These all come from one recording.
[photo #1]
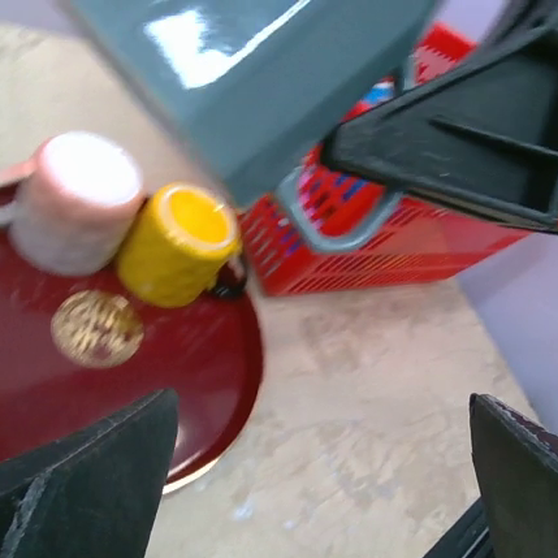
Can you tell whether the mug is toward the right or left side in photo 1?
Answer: left
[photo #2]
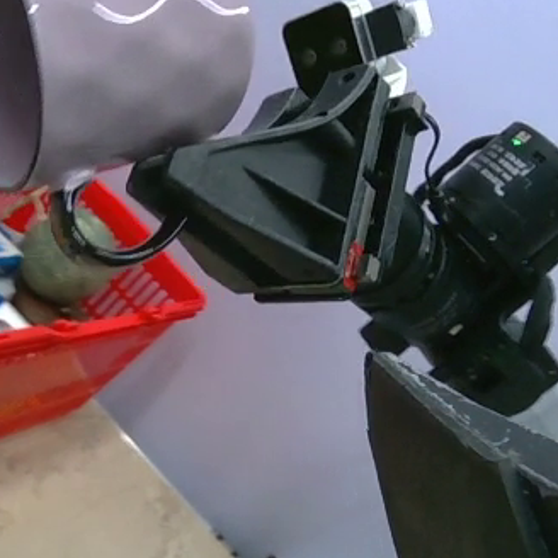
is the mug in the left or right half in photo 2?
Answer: left
